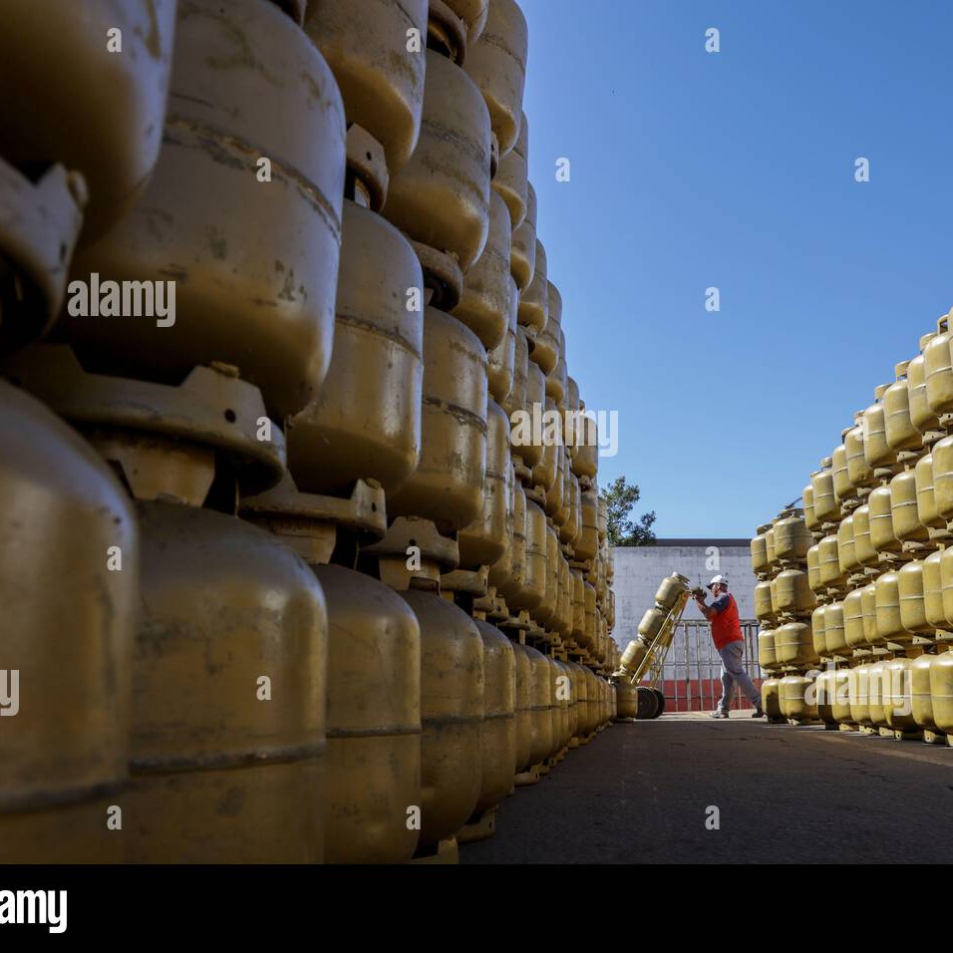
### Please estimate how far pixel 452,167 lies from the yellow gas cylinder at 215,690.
about 2 ft

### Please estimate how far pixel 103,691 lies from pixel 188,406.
about 1 ft

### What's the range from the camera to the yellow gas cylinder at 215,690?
about 4 ft

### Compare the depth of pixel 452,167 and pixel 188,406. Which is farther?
pixel 452,167

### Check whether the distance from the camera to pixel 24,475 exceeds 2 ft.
yes

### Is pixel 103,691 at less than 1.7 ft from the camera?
no

